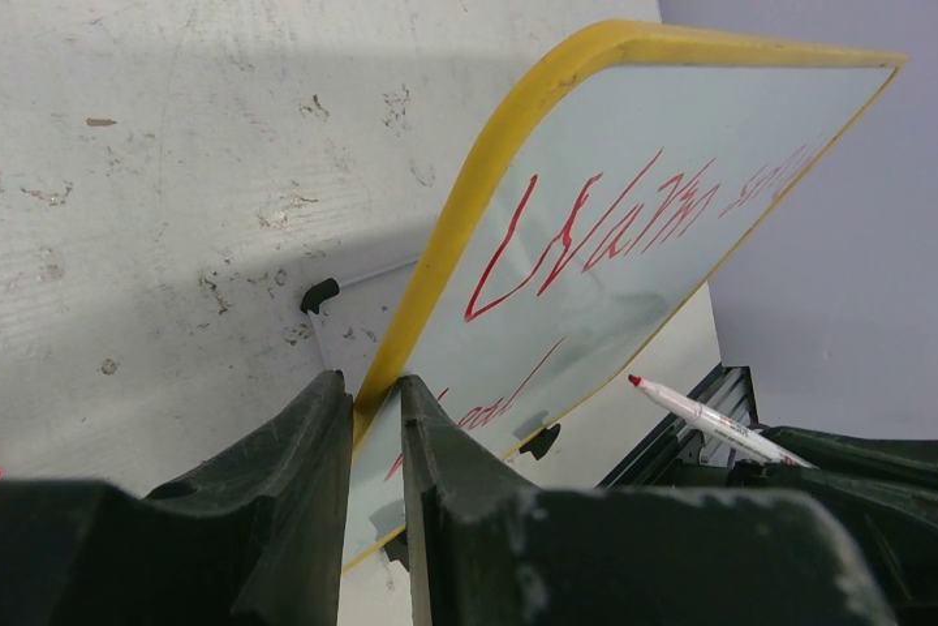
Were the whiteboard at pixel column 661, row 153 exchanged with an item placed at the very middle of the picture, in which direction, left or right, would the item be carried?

Right.

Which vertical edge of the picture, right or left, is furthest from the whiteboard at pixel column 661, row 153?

Left.

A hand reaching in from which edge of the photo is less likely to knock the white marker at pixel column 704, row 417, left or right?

Left.

